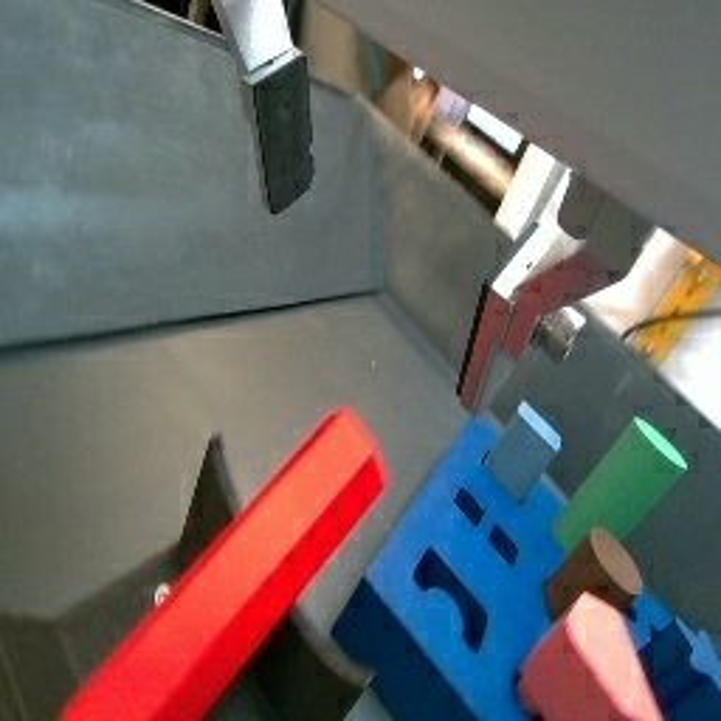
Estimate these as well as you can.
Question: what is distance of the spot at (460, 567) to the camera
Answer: Roughly 0.299 m

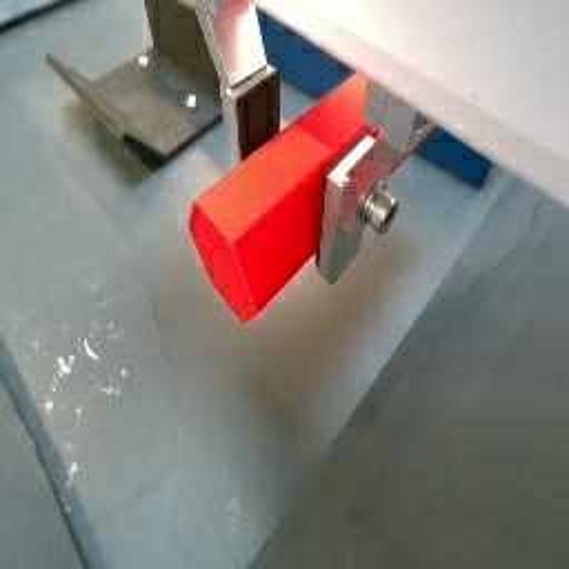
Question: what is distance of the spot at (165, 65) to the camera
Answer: Roughly 0.335 m

